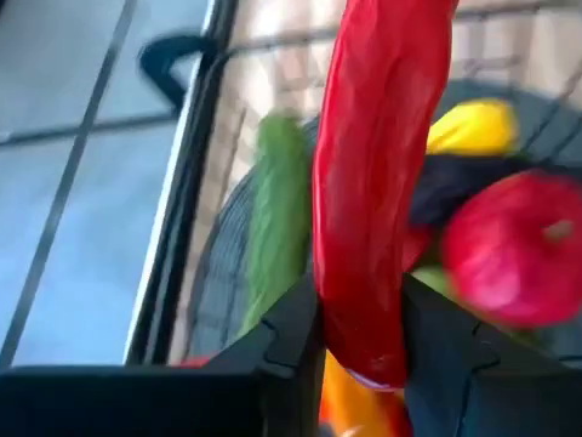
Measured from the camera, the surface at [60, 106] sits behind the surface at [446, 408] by 212.1 cm.
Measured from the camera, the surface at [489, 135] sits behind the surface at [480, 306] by 6.4 cm.
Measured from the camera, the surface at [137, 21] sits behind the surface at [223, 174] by 188.1 cm.
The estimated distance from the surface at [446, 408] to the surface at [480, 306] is 10.1 cm.
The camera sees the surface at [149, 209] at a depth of 164.9 cm.
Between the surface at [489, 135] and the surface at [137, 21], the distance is 249.2 cm.
